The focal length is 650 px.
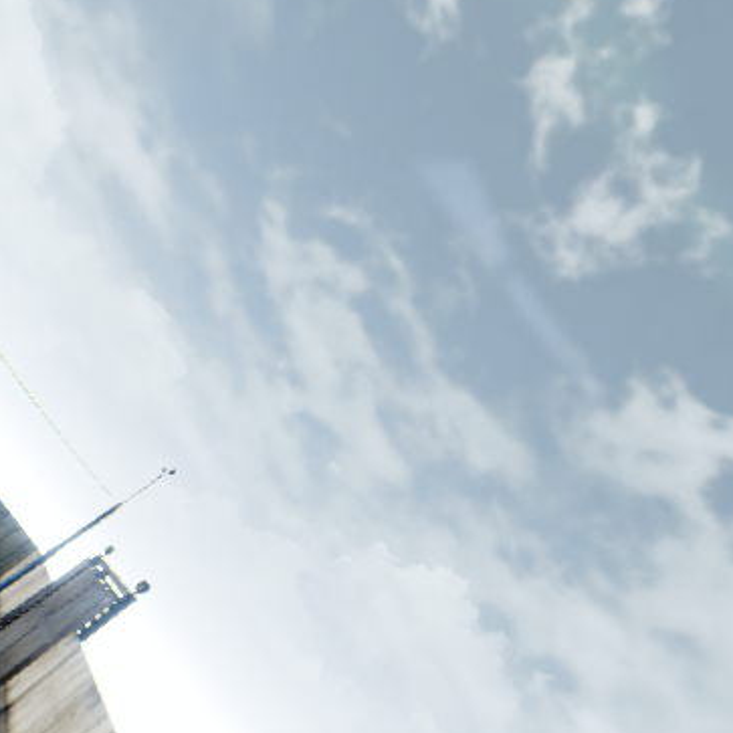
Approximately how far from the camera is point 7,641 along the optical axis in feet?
112

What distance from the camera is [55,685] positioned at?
2517 centimetres

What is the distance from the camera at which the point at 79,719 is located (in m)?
21.6

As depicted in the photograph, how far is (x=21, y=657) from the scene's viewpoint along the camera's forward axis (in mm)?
30731

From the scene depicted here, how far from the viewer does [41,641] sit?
3126 cm

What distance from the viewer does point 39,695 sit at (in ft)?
82.6

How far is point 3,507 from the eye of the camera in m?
48.8

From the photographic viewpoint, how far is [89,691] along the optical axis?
75.6ft

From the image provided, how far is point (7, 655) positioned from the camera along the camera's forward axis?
32.1 m
